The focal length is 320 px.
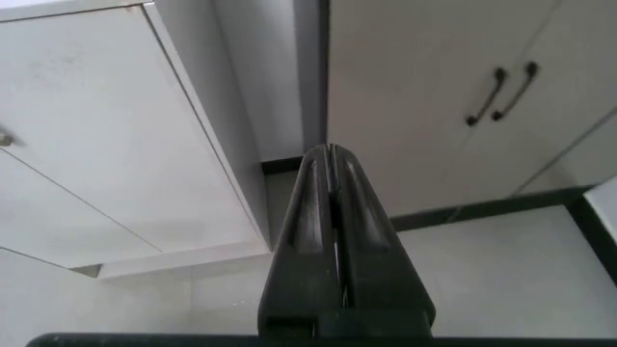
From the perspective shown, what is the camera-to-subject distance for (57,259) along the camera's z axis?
0.88m

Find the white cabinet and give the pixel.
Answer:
[96,125]
